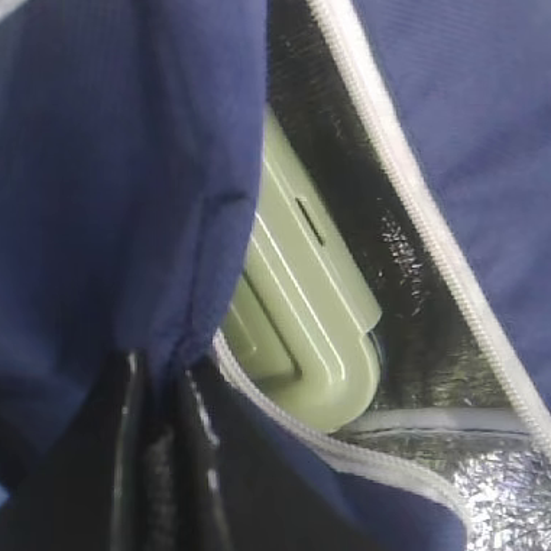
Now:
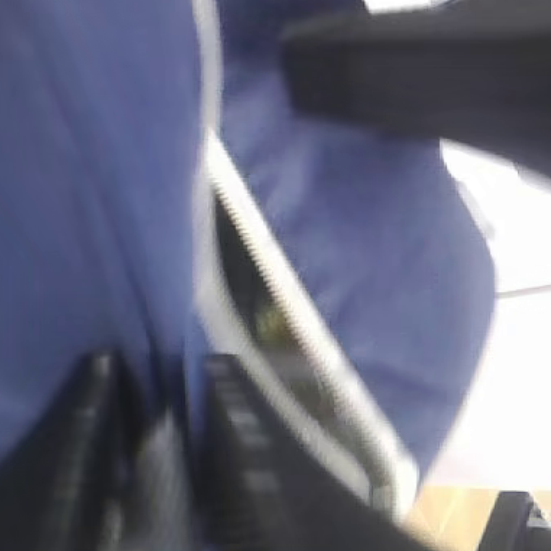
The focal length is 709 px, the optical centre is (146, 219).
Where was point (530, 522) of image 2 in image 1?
out of view
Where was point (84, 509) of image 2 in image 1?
on the gripper
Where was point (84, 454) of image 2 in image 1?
on the gripper
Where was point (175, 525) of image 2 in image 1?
out of view
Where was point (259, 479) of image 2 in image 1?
on the gripper
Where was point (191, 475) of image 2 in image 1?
on the gripper
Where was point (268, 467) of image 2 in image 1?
on the gripper
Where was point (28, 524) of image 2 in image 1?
on the gripper
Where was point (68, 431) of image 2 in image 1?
on the gripper
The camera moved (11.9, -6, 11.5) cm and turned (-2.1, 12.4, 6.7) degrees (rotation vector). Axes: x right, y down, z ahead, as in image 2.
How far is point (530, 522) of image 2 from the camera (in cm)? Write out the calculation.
In image 1: out of view, so can't triangulate
Estimated depth: about 53.5 cm
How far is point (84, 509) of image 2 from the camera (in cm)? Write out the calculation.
In image 1: it moves with the camera, so can't triangulate
Estimated depth: about 7.8 cm
